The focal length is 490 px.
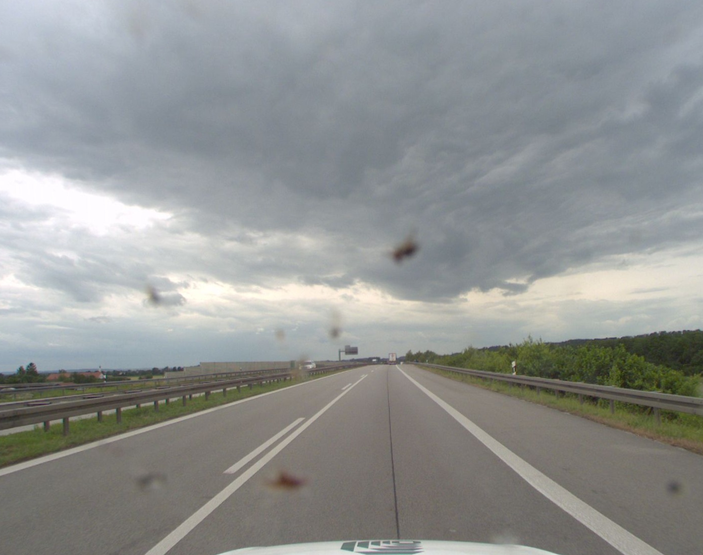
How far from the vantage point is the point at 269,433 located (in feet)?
32.4

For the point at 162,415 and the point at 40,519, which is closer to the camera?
the point at 40,519

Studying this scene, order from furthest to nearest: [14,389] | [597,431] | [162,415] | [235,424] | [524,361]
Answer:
[14,389], [524,361], [162,415], [235,424], [597,431]

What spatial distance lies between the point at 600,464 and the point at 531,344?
24.0 meters

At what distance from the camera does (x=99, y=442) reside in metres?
9.23

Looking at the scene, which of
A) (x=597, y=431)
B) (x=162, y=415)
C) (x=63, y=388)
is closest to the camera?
(x=597, y=431)

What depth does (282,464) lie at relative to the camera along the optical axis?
6.83 meters

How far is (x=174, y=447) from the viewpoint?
28.0 feet

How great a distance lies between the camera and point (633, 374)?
20.3 m

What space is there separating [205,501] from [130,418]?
8764mm

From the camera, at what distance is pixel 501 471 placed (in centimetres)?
608

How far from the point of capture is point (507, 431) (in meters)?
9.53

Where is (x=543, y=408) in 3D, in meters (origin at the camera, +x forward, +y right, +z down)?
(13.46, 5.57, 3.74)

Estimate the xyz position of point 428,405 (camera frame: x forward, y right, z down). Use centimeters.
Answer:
(1530, 250, 410)

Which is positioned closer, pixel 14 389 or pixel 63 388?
pixel 14 389

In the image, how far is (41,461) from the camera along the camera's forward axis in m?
7.50

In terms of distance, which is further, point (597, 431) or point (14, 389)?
point (14, 389)

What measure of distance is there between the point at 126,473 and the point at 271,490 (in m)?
2.38

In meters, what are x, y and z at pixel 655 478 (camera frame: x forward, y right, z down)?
(5.50, 3.72, 2.42)

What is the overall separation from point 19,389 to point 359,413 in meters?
29.5

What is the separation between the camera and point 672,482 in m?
5.33

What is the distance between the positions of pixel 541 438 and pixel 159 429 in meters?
8.18

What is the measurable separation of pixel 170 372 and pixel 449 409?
45.5 metres
